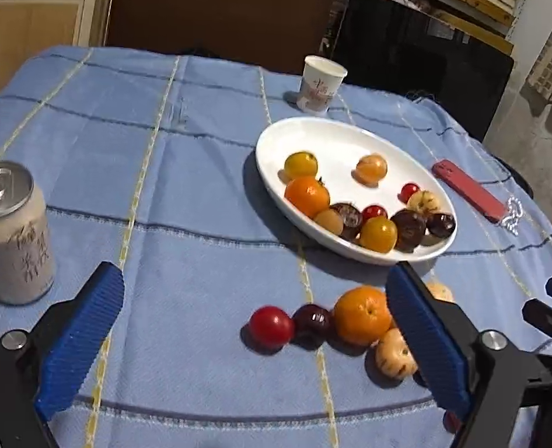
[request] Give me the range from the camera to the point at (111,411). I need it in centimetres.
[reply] I'd estimate 19 centimetres.
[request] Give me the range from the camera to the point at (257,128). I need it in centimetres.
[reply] I'd estimate 49 centimetres.
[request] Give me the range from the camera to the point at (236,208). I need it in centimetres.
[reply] I'd estimate 36 centimetres.
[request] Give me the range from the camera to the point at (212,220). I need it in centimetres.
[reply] I'd estimate 34 centimetres.
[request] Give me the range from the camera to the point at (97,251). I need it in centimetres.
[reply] I'd estimate 27 centimetres.
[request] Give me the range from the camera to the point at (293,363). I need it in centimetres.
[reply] I'd estimate 26 centimetres.
